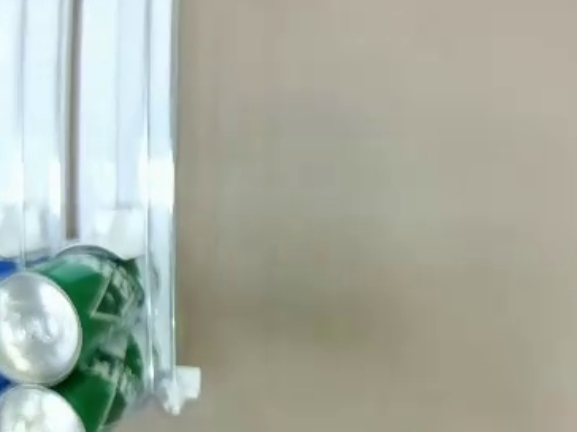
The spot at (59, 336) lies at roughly 0.233 meters from the camera.
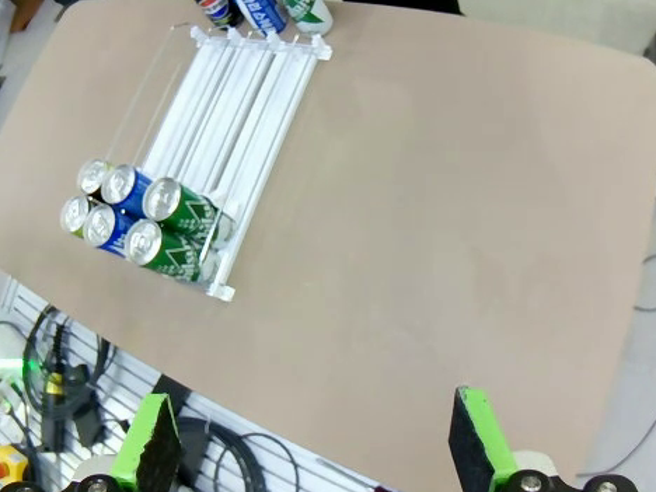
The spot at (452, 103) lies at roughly 0.614 meters from the camera.
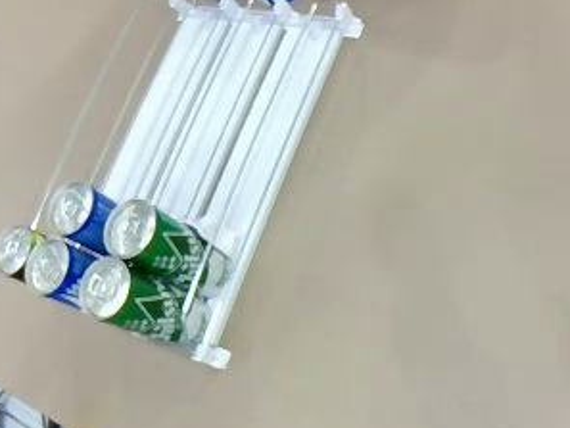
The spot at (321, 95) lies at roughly 0.704 meters from the camera.
